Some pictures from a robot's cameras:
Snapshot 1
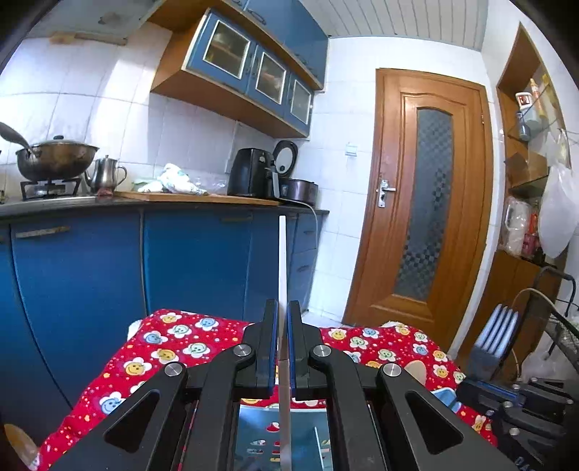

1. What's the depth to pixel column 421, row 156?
114.3 cm
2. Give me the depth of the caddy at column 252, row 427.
12.0 cm
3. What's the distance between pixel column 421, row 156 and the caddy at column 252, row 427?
153.8 cm
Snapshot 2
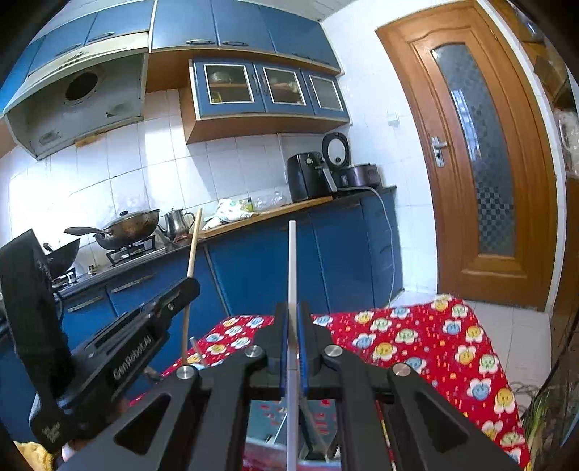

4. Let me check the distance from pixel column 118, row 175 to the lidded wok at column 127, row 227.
49.2 cm
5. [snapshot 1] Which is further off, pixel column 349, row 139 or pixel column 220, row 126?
pixel column 349, row 139
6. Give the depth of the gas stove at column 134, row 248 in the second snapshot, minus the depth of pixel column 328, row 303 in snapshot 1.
-85.8 cm
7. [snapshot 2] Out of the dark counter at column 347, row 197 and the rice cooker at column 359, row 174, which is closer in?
the dark counter
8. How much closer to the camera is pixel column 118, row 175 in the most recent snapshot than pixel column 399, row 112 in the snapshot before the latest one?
28.6 cm
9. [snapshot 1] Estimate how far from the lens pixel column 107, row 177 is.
65.0 cm
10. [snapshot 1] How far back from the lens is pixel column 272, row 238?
105.1 cm
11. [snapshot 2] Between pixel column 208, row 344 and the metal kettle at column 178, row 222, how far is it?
77.3 cm
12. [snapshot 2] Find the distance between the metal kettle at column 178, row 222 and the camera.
100.2 cm
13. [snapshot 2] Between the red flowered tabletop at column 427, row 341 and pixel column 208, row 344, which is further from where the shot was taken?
pixel column 208, row 344
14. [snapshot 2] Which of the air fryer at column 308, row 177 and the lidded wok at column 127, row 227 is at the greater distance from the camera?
the air fryer
